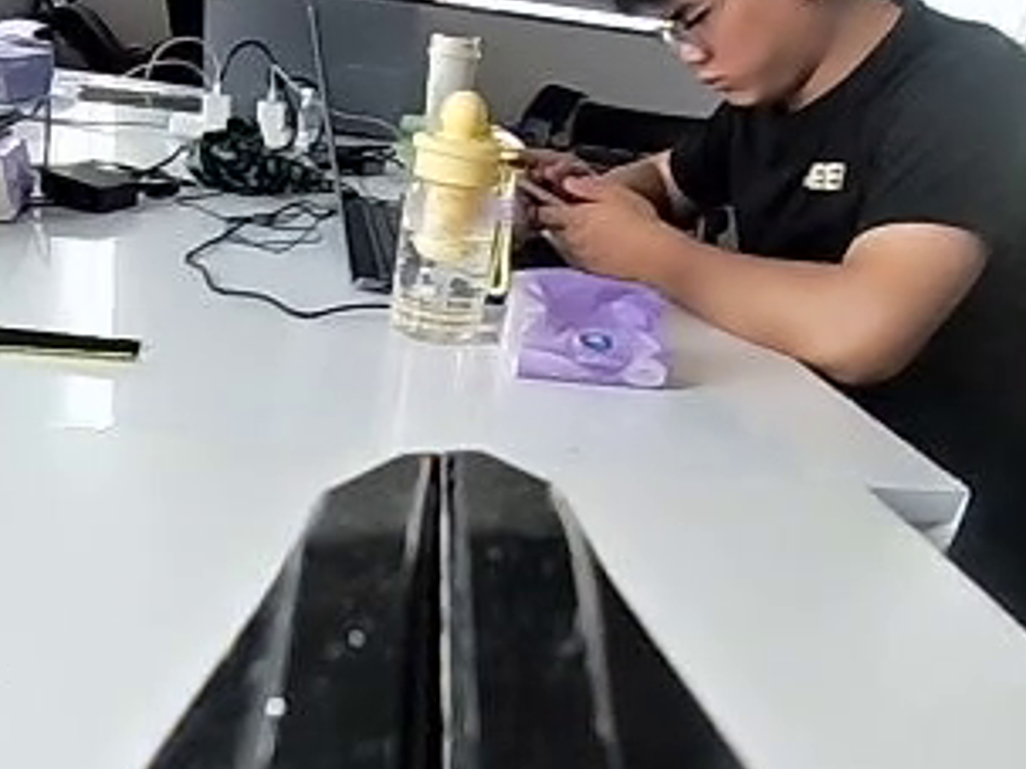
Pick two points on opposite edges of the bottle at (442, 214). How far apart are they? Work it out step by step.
Physical size: about 7.6 cm
Endpoints: (403, 209), (500, 223)
Apparent size = sqrt((500 - 403)^2 + (223 - 209)^2) = 98 px
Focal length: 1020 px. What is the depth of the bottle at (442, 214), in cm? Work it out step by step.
Depth = focal length * physical size / apparent size = 1020 * 7.6 / 98 = 79.1 cm
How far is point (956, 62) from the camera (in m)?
0.944
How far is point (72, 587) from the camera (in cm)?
44.2
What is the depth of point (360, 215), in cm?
110.8
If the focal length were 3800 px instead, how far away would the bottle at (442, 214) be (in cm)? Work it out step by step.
Depth = focal length * physical size / apparent size = 3800 * 7.6 / 98 = 294.7 cm
